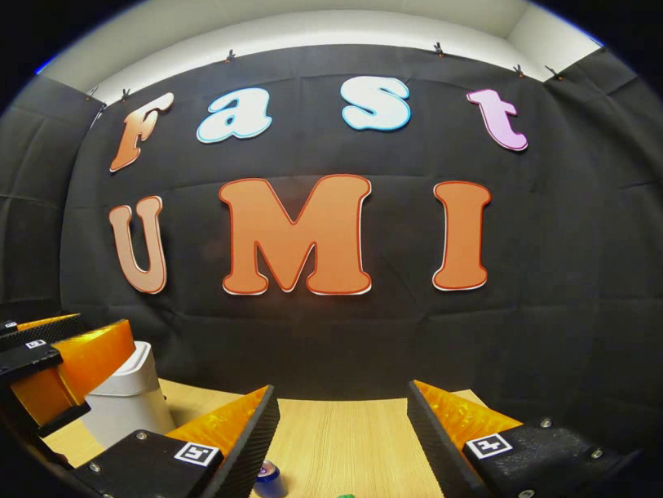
Question: What's the distance to point 247,162 from the camera position?
Answer: 59.2 cm

Question: Looking at this photo, what's the depth of the bin at 129,396?
Answer: 26.3 cm

Question: Which is nearer to the camera, would you say: point 291,131 or point 339,430?
Answer: point 339,430

Question: From where this photo was taken, how far away is point 141,183?
Answer: 61.5 cm

Question: How far does point 471,220 lie from the point of view of this shot?
Answer: 56.7 cm

